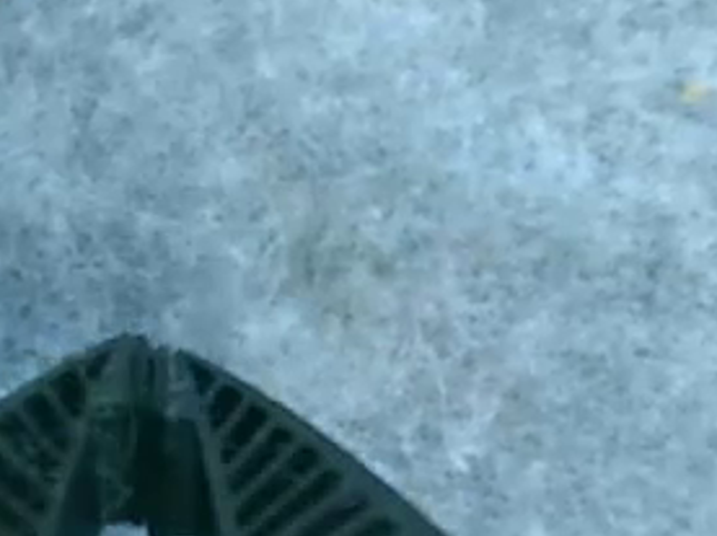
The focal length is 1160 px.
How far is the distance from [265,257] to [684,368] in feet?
0.160

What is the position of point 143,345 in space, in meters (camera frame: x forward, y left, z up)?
(0.128, 0.024, -0.009)

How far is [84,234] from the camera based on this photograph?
132 mm

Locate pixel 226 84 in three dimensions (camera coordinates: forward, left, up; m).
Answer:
(0.134, 0.015, 0.021)

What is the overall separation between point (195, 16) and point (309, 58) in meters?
0.014

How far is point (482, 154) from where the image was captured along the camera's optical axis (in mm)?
137

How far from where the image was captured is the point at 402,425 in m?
0.135

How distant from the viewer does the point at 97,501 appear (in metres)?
0.111

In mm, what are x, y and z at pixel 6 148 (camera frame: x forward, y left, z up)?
(132, 41, 14)

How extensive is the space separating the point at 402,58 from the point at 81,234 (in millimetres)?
43

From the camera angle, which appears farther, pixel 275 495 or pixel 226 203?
pixel 226 203

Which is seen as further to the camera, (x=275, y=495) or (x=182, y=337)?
(x=182, y=337)

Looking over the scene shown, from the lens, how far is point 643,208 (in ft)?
0.456

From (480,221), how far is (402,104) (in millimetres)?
16

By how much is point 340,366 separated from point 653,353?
1.39 inches

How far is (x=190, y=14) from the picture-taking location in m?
0.134

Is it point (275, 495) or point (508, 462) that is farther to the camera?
point (508, 462)

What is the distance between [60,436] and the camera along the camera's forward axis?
0.110 meters

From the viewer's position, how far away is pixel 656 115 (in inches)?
5.51

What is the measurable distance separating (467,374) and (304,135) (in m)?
0.033

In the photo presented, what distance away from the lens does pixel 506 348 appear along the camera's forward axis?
5.36 inches
